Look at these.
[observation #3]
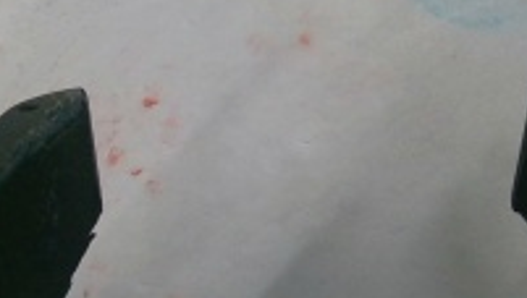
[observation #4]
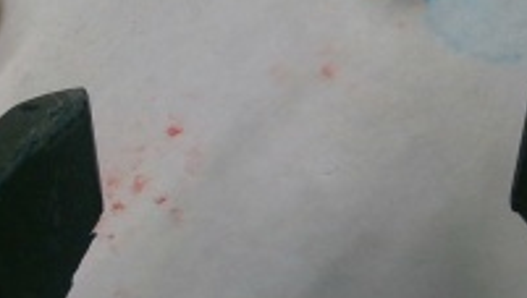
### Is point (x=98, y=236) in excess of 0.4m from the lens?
no

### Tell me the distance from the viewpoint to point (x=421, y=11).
0.152m

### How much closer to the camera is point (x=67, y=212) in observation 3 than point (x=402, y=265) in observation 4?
0.029m

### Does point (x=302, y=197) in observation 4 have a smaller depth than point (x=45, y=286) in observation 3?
no

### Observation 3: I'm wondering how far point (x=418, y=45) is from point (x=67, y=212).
0.090m

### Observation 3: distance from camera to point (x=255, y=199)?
0.134m

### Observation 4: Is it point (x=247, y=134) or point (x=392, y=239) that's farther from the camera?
point (x=247, y=134)

